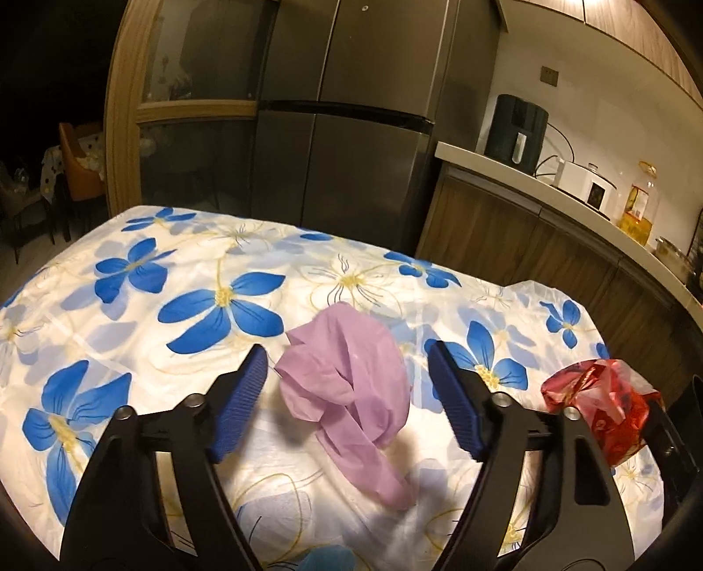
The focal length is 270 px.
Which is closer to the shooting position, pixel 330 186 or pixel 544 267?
pixel 544 267

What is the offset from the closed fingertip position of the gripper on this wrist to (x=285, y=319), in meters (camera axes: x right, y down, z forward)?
(-0.045, -0.006, 0.057)

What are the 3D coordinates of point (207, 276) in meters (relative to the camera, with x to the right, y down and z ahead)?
(-0.123, -0.003, 0.210)

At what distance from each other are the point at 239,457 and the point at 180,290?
0.468ft

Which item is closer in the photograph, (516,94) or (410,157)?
(410,157)

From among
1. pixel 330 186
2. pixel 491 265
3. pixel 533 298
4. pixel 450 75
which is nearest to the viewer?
pixel 533 298

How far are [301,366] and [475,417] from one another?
0.236 ft

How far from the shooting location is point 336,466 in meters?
0.108

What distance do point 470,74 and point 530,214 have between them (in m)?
0.520

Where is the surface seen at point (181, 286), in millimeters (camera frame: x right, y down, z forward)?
(-139, 5, 191)

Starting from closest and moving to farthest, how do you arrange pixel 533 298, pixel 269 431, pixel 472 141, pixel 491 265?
1. pixel 269 431
2. pixel 533 298
3. pixel 491 265
4. pixel 472 141

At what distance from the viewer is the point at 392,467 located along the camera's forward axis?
10.1 centimetres

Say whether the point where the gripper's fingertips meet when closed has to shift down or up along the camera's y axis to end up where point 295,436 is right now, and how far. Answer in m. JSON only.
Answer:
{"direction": "down", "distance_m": 0.045}

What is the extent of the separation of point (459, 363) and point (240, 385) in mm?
159

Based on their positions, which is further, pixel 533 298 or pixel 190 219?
pixel 533 298

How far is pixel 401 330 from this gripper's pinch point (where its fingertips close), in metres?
0.082

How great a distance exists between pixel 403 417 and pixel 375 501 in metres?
0.046

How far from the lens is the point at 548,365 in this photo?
20.7 centimetres

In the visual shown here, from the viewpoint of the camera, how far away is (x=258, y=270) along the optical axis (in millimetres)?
234

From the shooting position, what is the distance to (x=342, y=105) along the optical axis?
66.1cm

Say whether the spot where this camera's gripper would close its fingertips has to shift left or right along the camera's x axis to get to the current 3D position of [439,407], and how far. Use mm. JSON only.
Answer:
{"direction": "right", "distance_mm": 57}

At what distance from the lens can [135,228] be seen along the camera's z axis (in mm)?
255

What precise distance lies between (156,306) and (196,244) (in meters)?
0.106

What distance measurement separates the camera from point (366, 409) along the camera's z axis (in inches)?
4.32

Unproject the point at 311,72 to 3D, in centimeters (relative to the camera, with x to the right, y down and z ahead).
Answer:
(-11.9, -66.8, 66.5)

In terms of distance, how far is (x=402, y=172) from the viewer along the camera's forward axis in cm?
64.7

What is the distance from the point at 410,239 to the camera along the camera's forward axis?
0.812 m
